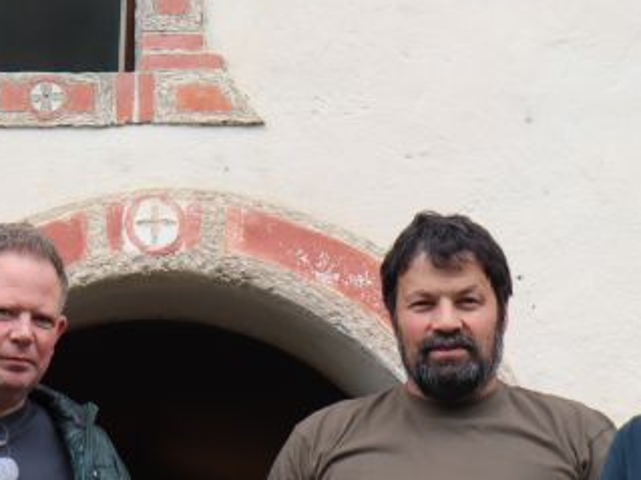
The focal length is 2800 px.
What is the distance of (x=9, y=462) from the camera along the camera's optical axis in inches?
191

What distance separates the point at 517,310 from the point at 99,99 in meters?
1.12

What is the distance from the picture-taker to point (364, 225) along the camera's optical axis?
6724mm

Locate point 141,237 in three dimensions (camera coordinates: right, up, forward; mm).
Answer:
(-424, 5, 6629)

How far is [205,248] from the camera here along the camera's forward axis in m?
6.64

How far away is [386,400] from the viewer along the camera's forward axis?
5.02m

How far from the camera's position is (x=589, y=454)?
4886 mm

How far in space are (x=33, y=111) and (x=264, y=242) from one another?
64 centimetres

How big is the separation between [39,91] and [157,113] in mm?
290

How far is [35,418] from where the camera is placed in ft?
16.3

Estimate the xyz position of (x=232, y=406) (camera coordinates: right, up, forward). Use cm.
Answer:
(-30, -56, 943)

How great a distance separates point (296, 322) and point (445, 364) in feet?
6.34

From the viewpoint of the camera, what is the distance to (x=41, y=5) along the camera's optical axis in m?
7.07

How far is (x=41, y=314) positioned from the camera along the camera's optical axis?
4880 mm

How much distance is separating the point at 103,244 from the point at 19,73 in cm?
48

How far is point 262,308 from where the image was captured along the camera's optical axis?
684 centimetres

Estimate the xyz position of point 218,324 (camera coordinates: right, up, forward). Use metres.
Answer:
(-0.27, -0.22, 7.35)
